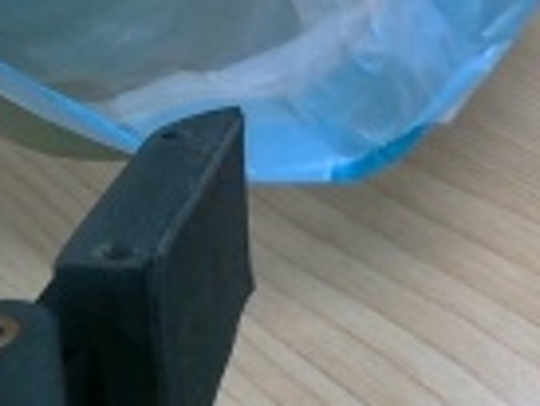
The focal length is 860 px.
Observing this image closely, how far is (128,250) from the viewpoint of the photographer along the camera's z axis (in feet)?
0.244

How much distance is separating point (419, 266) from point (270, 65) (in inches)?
2.23

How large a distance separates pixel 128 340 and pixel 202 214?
0.051ft

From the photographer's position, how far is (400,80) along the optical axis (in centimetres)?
16.4

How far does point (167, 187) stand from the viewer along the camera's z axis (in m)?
0.084

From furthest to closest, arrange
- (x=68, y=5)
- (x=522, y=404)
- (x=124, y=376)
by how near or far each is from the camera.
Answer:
(x=68, y=5) → (x=522, y=404) → (x=124, y=376)

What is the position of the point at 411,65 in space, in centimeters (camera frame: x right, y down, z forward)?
(2.8, -2.7, 16.5)

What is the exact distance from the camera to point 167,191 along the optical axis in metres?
0.084

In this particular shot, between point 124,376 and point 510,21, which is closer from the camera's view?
point 124,376

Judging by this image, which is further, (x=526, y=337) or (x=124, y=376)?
(x=526, y=337)

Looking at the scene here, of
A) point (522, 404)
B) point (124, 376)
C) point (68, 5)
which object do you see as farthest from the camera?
point (68, 5)

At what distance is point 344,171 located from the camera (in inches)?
6.66

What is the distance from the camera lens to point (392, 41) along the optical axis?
0.165m

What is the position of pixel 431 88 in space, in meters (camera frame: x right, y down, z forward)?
(0.032, -0.023, 0.166)

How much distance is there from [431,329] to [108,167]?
10.8cm

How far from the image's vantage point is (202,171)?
0.287 feet

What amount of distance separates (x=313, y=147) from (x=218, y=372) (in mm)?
88

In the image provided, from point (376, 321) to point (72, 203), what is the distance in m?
0.095

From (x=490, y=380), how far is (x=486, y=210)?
4.4 cm

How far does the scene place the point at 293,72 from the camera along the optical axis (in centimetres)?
17.8

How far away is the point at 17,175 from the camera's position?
0.835 ft

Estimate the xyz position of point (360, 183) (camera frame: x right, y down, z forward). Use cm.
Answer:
(2.3, -0.5, 21.7)

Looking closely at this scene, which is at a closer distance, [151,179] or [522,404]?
[151,179]
